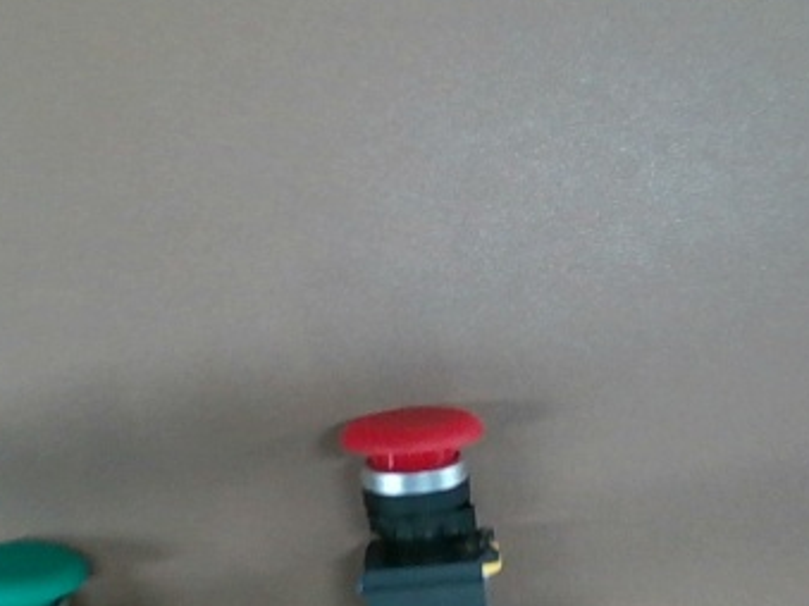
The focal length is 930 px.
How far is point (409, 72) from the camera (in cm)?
26.1
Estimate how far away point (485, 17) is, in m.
0.259
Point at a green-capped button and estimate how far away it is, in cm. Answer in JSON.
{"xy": [1, 580], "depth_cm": 25.1}
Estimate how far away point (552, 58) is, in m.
0.260
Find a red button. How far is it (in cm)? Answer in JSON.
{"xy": [404, 437], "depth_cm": 25.3}
